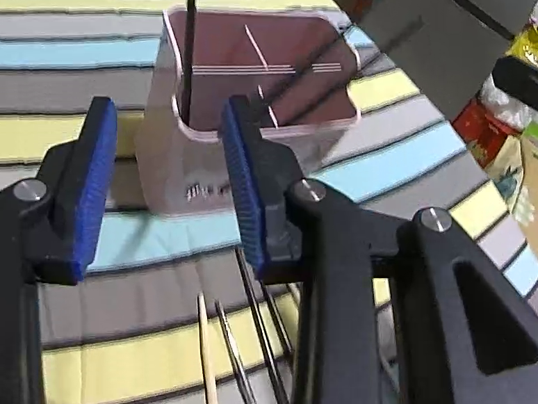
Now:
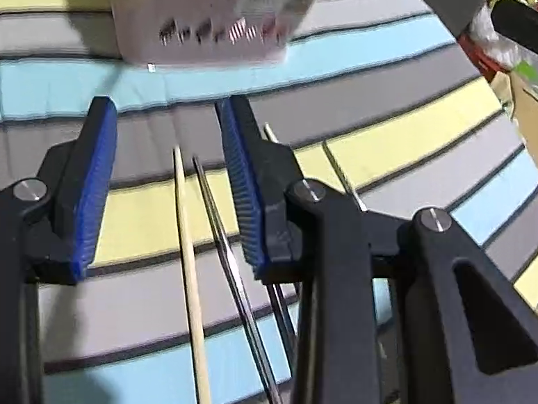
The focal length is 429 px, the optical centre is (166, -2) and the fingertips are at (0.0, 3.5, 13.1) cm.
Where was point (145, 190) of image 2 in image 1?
[172, 334]
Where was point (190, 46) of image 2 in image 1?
[213, 198]
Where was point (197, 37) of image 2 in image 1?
[221, 191]
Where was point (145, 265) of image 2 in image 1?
[171, 396]
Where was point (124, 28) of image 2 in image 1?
[149, 174]
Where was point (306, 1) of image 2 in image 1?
[326, 149]
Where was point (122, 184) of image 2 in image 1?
[150, 330]
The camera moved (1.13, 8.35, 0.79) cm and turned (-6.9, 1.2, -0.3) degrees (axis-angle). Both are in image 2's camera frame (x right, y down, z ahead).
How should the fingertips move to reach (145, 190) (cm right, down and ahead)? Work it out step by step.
Same point in image 1: (172, 334)
Lens distortion: too large to triangulate
Estimated depth ~ 24.6 cm
Right of the camera ~ -1.3 cm
Down from the camera ~ 11.9 cm
Offset = (right, down, depth) - fingertips = (-1.3, 11.9, 24.6) - (0.0, 3.5, 13.1) = (-1.3, 8.4, 11.5) cm
Between the fingers? no
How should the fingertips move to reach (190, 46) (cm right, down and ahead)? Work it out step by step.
Same point in image 1: (213, 198)
Lens distortion: too large to triangulate
Estimated depth ~ 32.0 cm
Right of the camera = (x - centre x) * depth / focal length = (190 - 166) * 32.0 / 429 = 1.8 cm
Down from the camera = (y - centre y) * depth / focal length = (46 - (-2)) * 32.0 / 429 = 3.6 cm
Offset = (right, down, depth) - fingertips = (1.8, 3.6, 32.0) - (0.0, 3.5, 13.1) = (1.8, 0.1, 18.9) cm
Between the fingers? no
